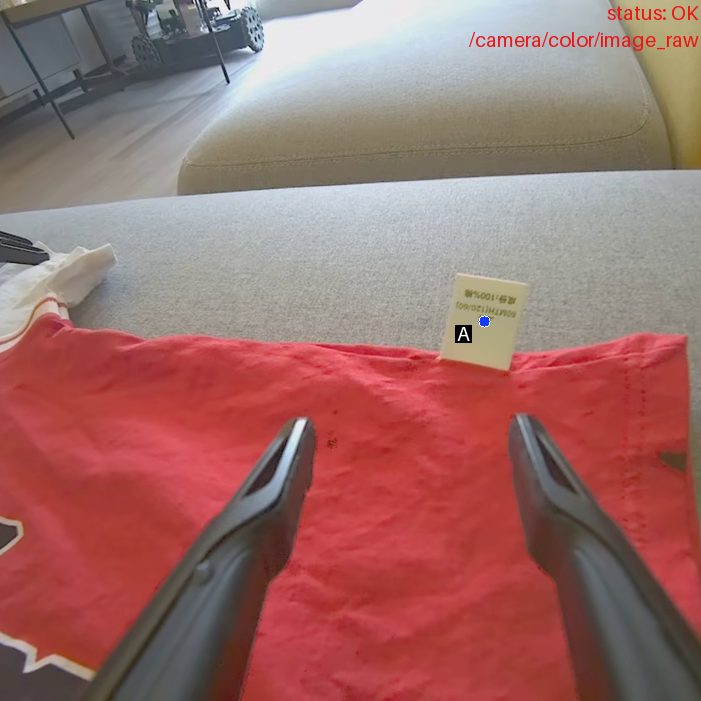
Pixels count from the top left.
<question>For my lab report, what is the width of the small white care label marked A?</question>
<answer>Maybe 2.6 centimetres.</answer>
